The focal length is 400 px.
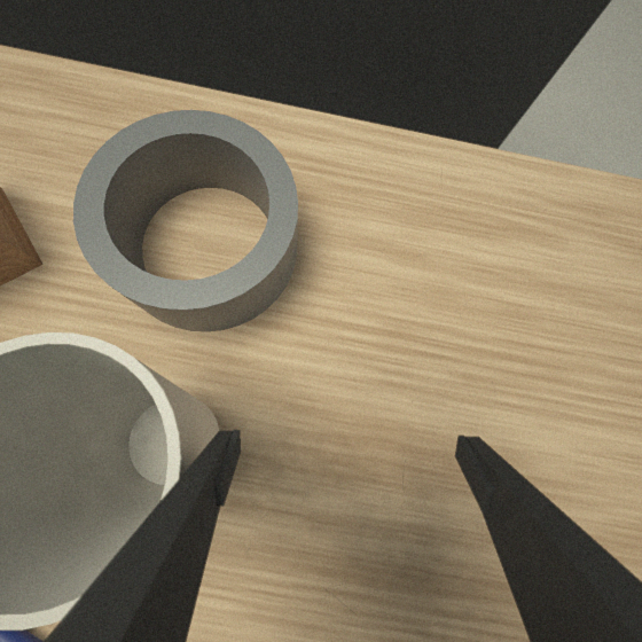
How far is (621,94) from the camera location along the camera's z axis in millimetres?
1105

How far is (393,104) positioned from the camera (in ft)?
1.948

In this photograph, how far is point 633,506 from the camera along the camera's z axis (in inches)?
8.45

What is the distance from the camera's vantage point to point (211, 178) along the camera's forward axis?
0.760 feet

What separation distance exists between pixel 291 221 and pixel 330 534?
0.515ft

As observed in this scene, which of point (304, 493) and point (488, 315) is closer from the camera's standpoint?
point (304, 493)

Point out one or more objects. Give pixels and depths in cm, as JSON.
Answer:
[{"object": "cup", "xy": [80, 464], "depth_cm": 16.1}]

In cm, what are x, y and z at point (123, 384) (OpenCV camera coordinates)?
(-7.9, 2.5, 15.9)

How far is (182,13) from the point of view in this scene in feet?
1.687

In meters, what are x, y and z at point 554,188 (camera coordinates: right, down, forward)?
(0.151, -0.086, 0.258)

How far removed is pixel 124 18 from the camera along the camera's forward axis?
538 millimetres

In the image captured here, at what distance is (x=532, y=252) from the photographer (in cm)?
24.6

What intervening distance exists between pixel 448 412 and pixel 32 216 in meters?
0.262

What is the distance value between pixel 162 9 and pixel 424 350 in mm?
574

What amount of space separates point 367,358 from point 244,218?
0.362 ft

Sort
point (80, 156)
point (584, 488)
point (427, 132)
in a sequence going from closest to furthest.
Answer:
point (584, 488)
point (80, 156)
point (427, 132)

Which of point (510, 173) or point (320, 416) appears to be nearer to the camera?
point (320, 416)

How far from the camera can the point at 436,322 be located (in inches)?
9.10
